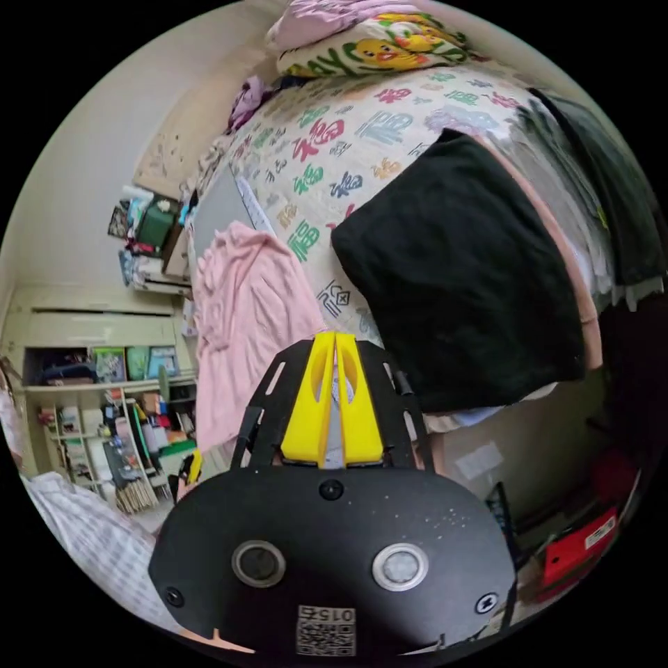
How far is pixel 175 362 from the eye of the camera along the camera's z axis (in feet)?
6.969
